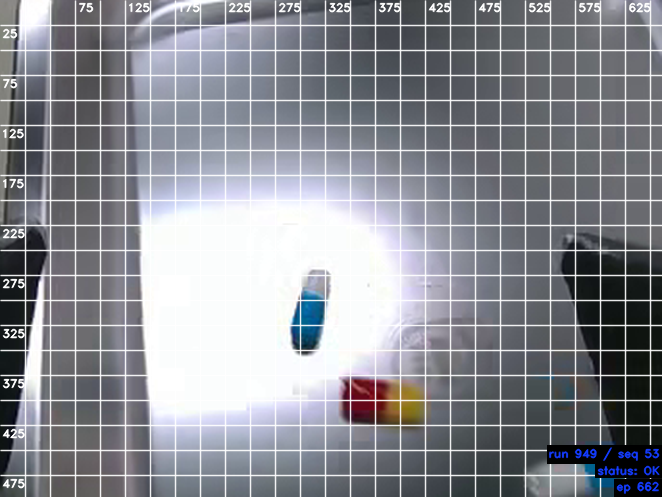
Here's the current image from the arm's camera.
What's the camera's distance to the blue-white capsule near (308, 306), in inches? 7.6
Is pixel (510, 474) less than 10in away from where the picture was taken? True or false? true
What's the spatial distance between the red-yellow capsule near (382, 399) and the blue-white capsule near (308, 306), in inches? 1.1
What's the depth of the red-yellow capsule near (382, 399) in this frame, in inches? 7.3
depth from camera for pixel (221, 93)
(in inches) 8.9
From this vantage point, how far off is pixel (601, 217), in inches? 8.3
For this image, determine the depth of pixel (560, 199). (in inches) 8.4
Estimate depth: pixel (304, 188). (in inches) 8.4
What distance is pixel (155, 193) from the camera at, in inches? 8.3
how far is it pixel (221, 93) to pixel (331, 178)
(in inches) 1.8
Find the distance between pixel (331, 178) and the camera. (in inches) 8.5
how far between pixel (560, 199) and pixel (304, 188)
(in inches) 2.8
